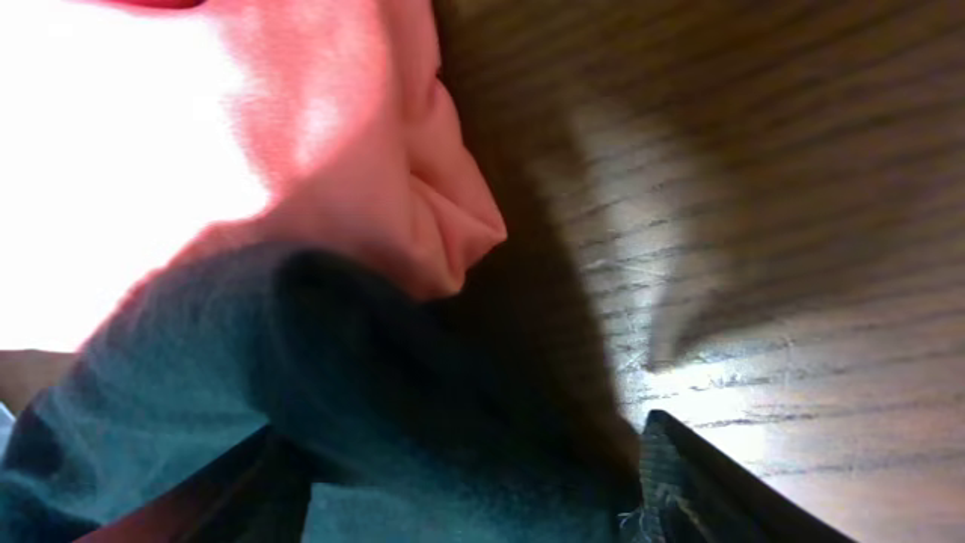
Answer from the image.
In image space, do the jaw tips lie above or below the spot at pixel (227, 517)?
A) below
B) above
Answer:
B) above
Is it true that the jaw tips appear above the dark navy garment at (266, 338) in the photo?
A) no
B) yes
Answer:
A) no
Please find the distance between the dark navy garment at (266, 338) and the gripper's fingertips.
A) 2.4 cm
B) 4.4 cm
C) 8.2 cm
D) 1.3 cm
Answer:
B) 4.4 cm
